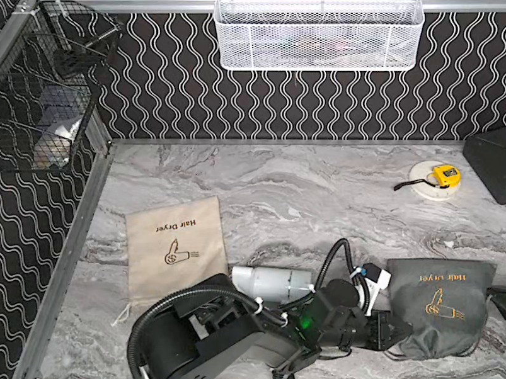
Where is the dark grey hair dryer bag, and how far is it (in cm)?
(440, 303), 88.1 cm
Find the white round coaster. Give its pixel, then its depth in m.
(423, 170), 1.168 m
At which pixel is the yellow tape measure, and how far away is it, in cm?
(448, 175), 112.5 cm
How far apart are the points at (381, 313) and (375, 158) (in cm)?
50.7
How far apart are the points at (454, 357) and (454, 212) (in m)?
0.36
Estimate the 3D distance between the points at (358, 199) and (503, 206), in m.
0.34
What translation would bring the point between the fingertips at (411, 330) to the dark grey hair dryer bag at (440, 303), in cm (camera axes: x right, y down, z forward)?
6.1, -4.3, 2.7
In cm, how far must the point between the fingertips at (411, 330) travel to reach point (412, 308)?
4.9
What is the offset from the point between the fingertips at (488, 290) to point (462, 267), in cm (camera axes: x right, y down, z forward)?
-4.4, -4.1, 2.2
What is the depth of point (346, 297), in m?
0.73
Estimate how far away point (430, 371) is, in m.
0.87
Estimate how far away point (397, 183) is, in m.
1.14
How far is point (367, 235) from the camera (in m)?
1.05
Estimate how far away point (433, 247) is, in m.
1.03
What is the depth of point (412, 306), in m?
0.90
